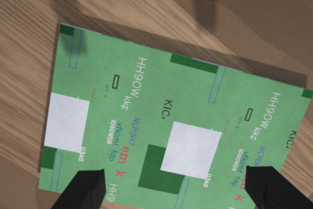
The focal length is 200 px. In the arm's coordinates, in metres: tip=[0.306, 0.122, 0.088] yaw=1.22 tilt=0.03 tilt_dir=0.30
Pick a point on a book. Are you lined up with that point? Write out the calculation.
Book: pixel (163, 124)
Spot straight below the gripper: (168, 140)
Offset right in the picture ≈ -0.005 m
Offset up in the picture ≈ 0.015 m
Picture right, in the arm's axes = (cos(yaw), sin(yaw)) = (cos(1.22), sin(1.22)) = (0.344, 0.939)
Picture up, in the arm's axes = (-sin(yaw), cos(yaw)) = (-0.939, 0.344)
Move = offset right · picture right + offset up · picture up = -0.005 · (0.344, 0.939) + 0.015 · (-0.939, 0.344) = (-0.016, 0.000) m
Target = tip + move = (0.306, 0.122) + (-0.016, 0.000) = (0.290, 0.122) m
Length of the move = √((-0.016)² + 0.000²) = 0.016 m
Lined up (within 0.02 m)? 0.016 < 0.02, so yes
